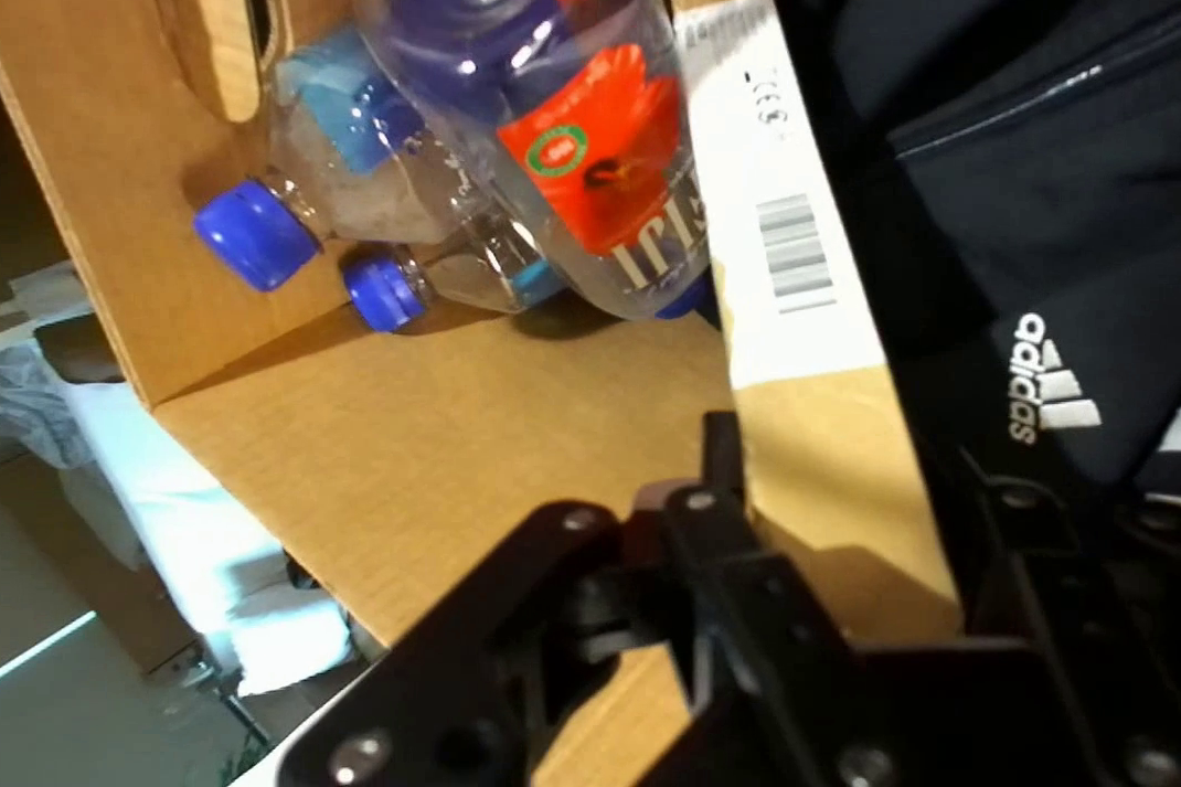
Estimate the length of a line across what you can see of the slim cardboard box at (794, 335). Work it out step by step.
Physical size ≈ 2.8 cm
Opposite edges: (726, 356), (870, 312)
Size in pixels = √((870 − 726)² + (356 − 312)²) = 151 px
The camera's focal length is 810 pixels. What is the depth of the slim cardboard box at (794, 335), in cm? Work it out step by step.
Distance from the camera = focal length × physical size / size in pixels = 810 × 2.8 / 151 = 15.0 cm
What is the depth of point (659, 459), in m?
0.312
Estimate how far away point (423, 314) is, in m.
0.336
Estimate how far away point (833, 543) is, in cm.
13.4
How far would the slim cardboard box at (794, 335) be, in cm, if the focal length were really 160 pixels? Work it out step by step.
Distance from the camera = focal length × physical size / size in pixels = 160 × 2.8 / 151 = 3.0 cm
